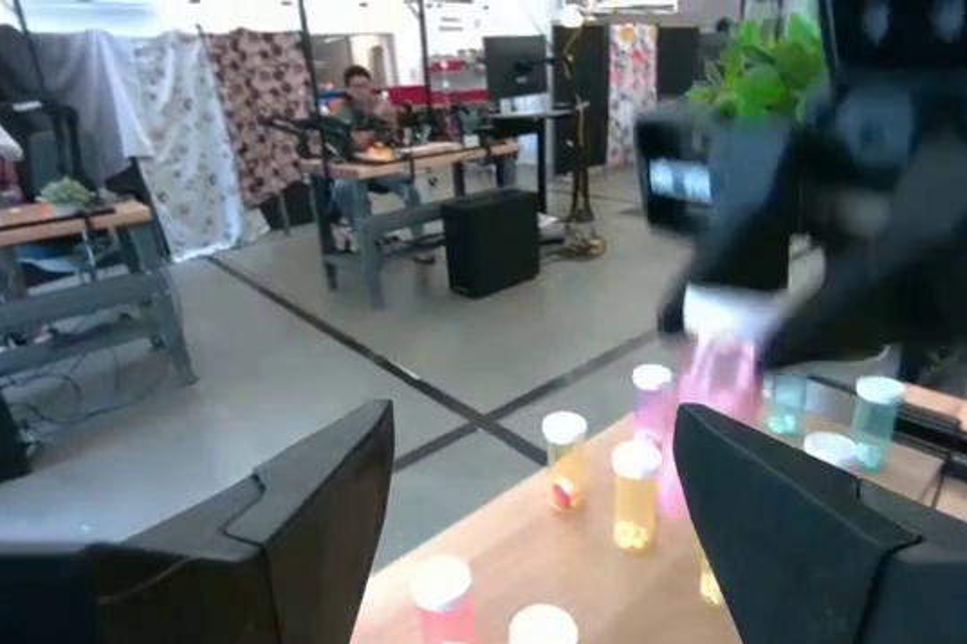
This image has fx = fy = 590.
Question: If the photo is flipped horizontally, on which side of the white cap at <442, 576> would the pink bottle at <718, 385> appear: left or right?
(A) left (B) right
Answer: A

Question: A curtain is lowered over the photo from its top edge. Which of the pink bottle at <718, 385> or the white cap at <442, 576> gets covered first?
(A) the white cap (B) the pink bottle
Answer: B

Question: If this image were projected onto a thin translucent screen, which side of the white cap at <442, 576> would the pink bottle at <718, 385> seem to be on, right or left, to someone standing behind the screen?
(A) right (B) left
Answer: B

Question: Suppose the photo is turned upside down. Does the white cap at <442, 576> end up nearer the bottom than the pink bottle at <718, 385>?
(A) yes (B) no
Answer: B

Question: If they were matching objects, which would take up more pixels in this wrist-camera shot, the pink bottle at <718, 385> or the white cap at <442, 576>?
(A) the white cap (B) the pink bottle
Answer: B

